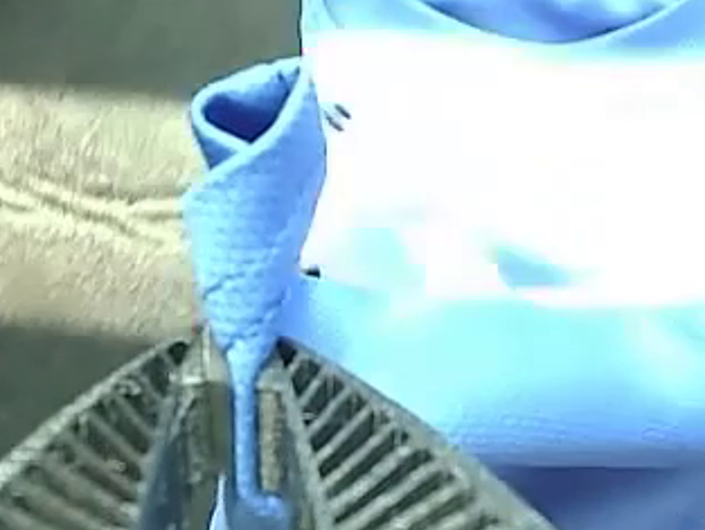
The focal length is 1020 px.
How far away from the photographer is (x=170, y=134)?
31.2cm

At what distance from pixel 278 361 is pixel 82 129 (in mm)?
208

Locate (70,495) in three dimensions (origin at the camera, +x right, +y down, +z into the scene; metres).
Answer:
(-0.027, 0.022, 0.100)

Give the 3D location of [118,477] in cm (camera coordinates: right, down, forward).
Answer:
(-2.3, 2.1, 10.3)

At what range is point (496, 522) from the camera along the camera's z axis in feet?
0.318

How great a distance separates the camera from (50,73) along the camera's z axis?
12.53 inches

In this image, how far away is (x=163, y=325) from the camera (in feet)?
1.020

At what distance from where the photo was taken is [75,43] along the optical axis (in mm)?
318

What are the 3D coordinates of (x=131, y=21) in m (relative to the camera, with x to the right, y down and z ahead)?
(-0.069, -0.076, 0.316)

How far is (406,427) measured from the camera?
0.111 m

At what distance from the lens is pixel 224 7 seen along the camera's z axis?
1.023 ft

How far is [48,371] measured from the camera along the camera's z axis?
31.2 cm

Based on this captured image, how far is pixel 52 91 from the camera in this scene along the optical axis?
31.8 centimetres

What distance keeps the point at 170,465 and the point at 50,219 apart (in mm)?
219
